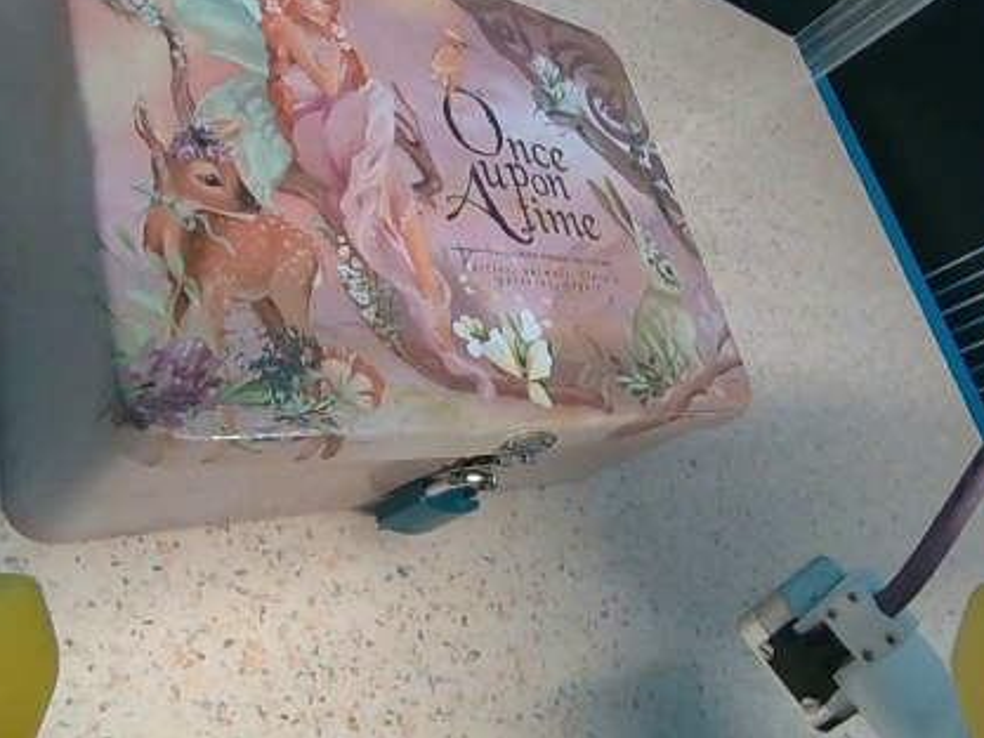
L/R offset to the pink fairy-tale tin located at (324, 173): left 5 centimetres
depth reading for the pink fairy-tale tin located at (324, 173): 25 centimetres
